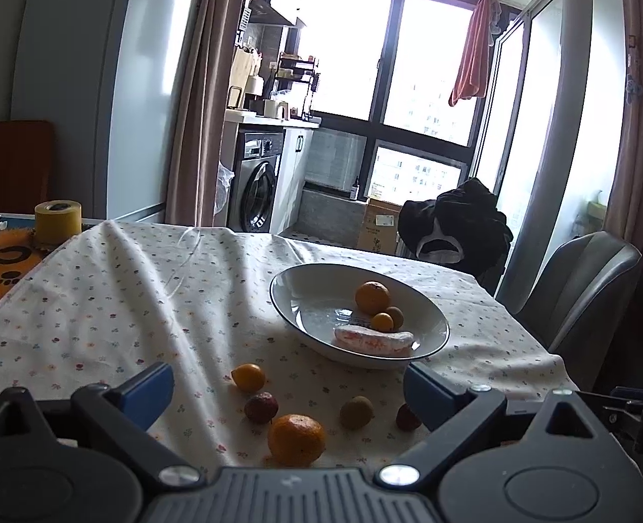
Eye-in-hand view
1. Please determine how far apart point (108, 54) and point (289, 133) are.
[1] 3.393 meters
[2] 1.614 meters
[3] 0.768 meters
2
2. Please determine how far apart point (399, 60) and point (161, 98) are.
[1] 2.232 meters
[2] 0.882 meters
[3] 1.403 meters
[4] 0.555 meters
1
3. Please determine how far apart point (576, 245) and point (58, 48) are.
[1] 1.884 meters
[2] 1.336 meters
1
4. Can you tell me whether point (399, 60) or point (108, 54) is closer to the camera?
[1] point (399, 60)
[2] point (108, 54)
2
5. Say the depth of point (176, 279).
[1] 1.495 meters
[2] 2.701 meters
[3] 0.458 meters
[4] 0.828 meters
3
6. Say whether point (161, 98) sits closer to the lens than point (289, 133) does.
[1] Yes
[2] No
1
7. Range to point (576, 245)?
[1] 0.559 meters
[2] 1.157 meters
2
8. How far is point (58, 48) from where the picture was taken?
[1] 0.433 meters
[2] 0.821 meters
2
